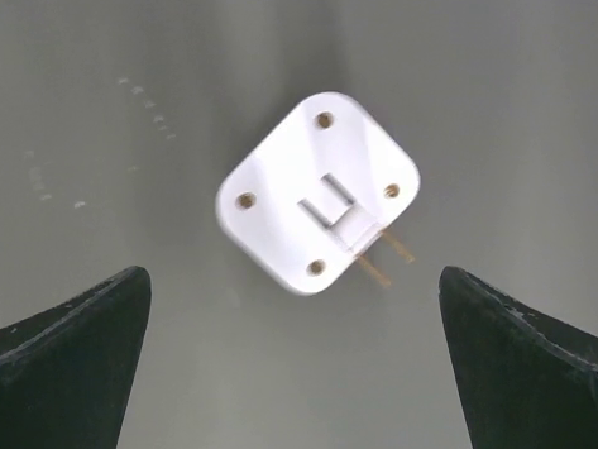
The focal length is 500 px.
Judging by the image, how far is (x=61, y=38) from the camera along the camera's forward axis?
0.572ft

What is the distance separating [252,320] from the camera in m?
0.202

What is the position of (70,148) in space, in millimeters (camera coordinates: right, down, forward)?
(-84, -28, 182)

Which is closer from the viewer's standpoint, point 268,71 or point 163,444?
point 268,71

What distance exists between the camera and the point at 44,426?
0.294ft

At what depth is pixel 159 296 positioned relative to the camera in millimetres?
196

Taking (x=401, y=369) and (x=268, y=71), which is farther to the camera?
(x=401, y=369)

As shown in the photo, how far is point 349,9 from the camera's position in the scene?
18.5 centimetres

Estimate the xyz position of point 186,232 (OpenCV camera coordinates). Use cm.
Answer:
(-4.3, 0.3, 19.3)

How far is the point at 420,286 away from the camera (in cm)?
20.9

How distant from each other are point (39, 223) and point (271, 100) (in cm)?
9.8

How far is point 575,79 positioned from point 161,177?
173 millimetres

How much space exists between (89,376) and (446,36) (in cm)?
17.1

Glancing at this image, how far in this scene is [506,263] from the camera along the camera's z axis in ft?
0.695

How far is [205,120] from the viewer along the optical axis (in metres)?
0.186

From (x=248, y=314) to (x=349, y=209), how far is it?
0.059 m

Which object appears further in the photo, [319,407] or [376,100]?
[319,407]

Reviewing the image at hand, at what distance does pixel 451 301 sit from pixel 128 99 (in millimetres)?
132

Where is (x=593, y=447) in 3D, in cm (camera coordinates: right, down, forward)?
(4.3, 3.2, 7.1)

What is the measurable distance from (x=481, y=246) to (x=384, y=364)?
6.5 cm

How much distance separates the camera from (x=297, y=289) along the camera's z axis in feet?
0.637
